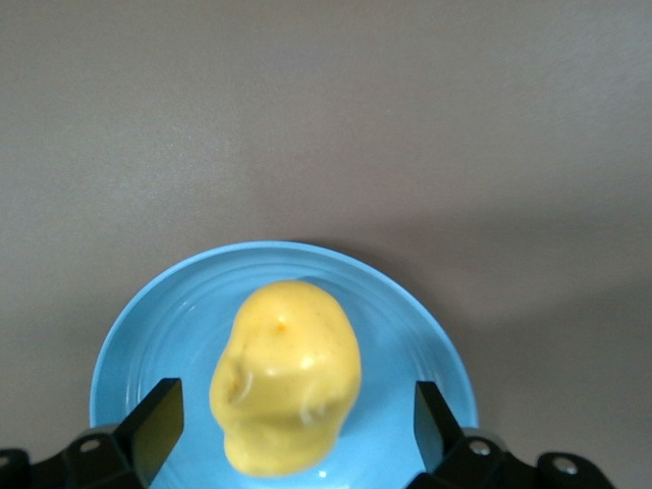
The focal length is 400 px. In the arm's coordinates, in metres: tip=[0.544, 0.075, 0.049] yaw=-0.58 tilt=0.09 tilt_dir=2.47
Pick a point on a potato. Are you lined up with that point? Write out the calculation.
Potato: pixel (287, 378)
Where the gripper would land: (302, 388)
Error right in the picture: about -0.006 m
Error up in the picture: about 0.004 m
Picture right, in the arm's axes = (cos(yaw), sin(yaw)) = (cos(-0.58), sin(-0.58)) = (0.836, -0.548)
Picture up, in the arm's axes = (-sin(yaw), cos(yaw)) = (0.548, 0.836)
Move = error right * picture right + error up * picture up = -0.006 * (0.836, -0.548) + 0.004 * (0.548, 0.836) = (-0.003, 0.007) m
New position = tip + move = (0.544, 0.075) + (-0.003, 0.007) = (0.541, 0.082) m
Distance to move = sqrt((-0.003)^2 + 0.007^2) = 0.008 m
Lined up (within 0.02 m)? 0.008 < 0.02, so yes
